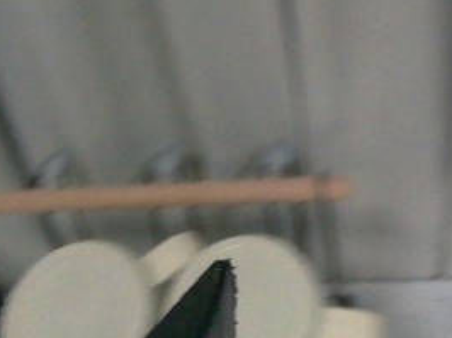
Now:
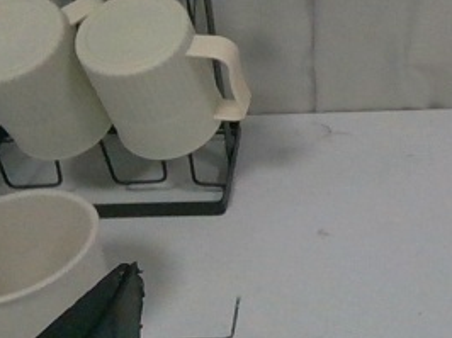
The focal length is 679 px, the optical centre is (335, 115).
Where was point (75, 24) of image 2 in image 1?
[164, 283]
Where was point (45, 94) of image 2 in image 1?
out of view
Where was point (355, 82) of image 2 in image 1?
out of view
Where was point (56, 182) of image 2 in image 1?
out of view
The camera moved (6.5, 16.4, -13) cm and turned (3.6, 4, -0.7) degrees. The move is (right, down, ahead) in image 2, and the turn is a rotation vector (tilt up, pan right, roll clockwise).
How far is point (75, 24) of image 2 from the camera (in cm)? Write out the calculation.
Same point in image 1: (164, 283)
Lens distortion: small
With the camera's turn undone = (164, 283) rotated by (-3.6, -4, 0.7) degrees = (107, 331)
Shift in y = 331 - 24 = 307 px
Pixels from centre = 331 - 115 = 216 px
Depth = (focal length * move down - pixels from centre * move ahead) / shift = (679 * 16.4 - 216 * (-13)) / 307 = (11135.6 - (-2808)) / 307 = 13943.6 / 307 = 45.4 cm
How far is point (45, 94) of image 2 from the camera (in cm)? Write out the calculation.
Same point in image 1: out of view, so can't triangulate
Depth ~ 43.6 cm
